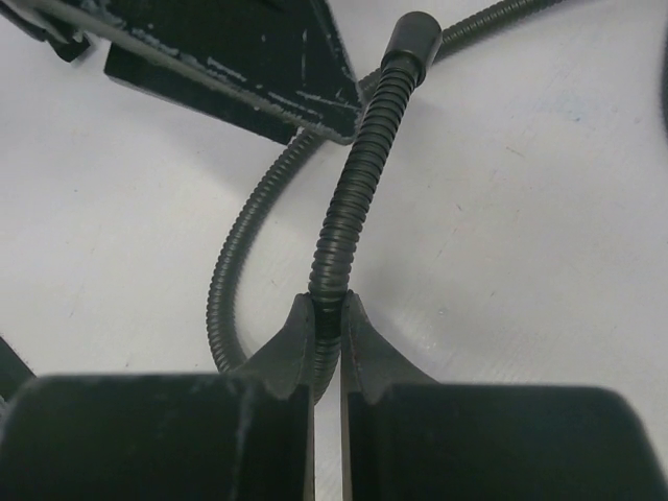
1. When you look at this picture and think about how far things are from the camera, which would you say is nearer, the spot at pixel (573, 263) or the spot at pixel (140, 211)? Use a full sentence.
Depth-wise, of the spot at pixel (573, 263) and the spot at pixel (140, 211), the nearer is the spot at pixel (573, 263).
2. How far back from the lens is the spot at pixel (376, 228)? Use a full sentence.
Along the camera's viewing axis, the spot at pixel (376, 228) is 229 millimeters out.
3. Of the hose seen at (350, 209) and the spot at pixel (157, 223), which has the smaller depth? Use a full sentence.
Of the spot at pixel (157, 223) and the hose seen at (350, 209), the one nearer the lens is the hose seen at (350, 209).
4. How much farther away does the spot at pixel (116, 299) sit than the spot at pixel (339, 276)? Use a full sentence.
With the spot at pixel (339, 276) set to zero depth, the spot at pixel (116, 299) sits at 116 millimeters.
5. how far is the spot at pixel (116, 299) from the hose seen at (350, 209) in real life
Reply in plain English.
Straight-line distance, the hose seen at (350, 209) to the spot at pixel (116, 299): 191 millimeters.
